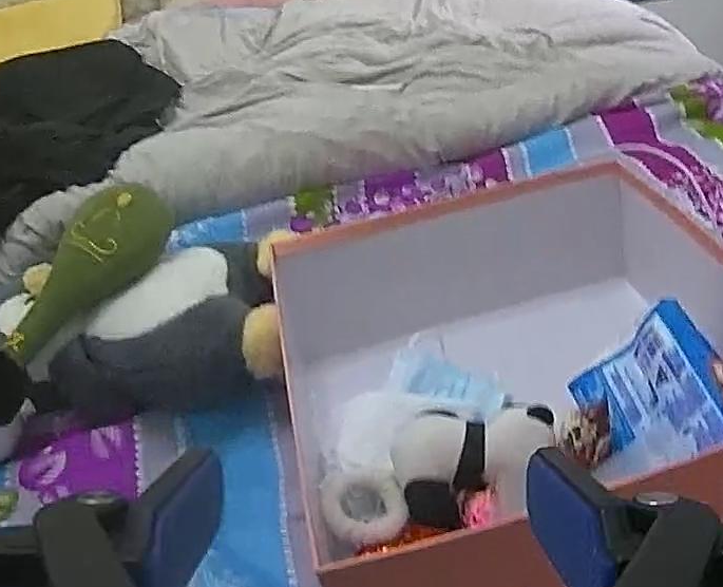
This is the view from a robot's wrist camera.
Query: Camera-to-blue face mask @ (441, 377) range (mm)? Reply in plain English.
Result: The depth is 587 millimetres.
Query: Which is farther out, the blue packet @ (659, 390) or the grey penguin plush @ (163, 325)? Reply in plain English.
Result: I'd go with the grey penguin plush.
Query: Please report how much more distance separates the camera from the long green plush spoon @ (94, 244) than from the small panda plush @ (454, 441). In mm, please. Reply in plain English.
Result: Close to 145 millimetres.
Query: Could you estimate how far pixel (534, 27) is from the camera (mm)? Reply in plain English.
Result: About 1185 millimetres.
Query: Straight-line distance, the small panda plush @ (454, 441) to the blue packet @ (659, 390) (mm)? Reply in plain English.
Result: My estimate is 138 millimetres.
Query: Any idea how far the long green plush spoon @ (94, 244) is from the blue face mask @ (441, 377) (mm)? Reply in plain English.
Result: About 304 millimetres, straight-line.
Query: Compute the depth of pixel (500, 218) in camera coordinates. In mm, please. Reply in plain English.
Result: 644 millimetres, roughly.
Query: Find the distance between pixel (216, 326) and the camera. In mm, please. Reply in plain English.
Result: 590 millimetres or so.
